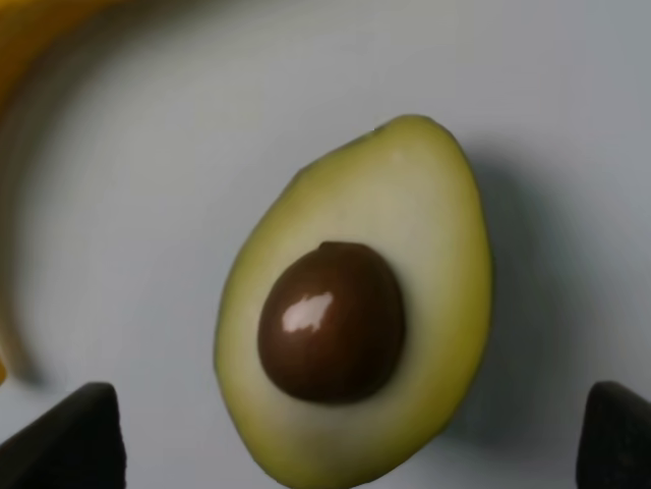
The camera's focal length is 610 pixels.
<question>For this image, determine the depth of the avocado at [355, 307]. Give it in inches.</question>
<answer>Approximately 5.2 inches.</answer>
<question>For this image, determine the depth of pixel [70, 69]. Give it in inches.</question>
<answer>Approximately 7.1 inches.</answer>
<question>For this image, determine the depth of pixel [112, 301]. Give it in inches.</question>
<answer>Approximately 7.8 inches.</answer>
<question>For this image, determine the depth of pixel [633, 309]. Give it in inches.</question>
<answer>Approximately 6.7 inches.</answer>
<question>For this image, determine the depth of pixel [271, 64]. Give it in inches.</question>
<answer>Approximately 6.9 inches.</answer>
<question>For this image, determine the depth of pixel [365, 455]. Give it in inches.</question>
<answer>Approximately 5.5 inches.</answer>
